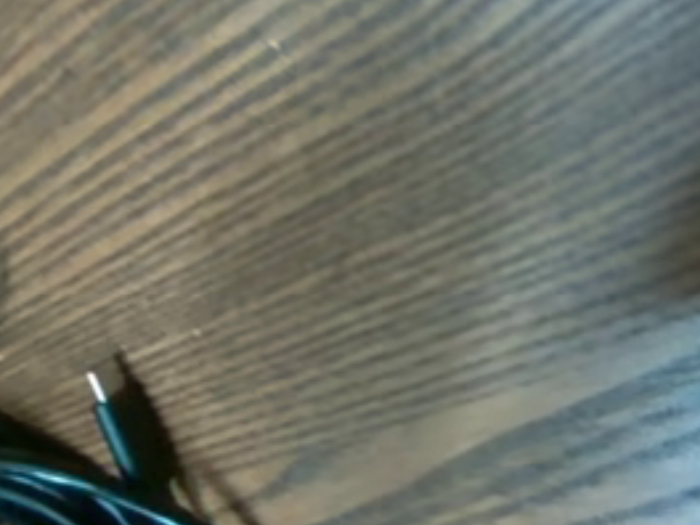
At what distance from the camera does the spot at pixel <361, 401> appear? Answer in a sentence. Looking through the camera, the spot at pixel <361, 401> is about 6.1 inches away.
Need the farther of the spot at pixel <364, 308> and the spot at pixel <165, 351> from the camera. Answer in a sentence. Between the spot at pixel <364, 308> and the spot at pixel <165, 351>, the greater distance from the camera belongs to the spot at pixel <165, 351>.
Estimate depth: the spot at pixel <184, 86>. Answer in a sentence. The distance between the camera and the spot at pixel <184, 86> comes out to 5.6 inches.
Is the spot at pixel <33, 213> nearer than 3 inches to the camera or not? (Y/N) N.
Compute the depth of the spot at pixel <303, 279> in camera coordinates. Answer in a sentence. The depth of the spot at pixel <303, 279> is 5.9 inches.
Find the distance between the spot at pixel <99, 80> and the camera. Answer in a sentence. Measured from the camera, the spot at pixel <99, 80> is 5.9 inches away.
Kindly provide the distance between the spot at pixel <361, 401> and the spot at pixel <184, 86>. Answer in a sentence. Going straight from the spot at pixel <361, 401> to the spot at pixel <184, 86> covers 2.5 inches.
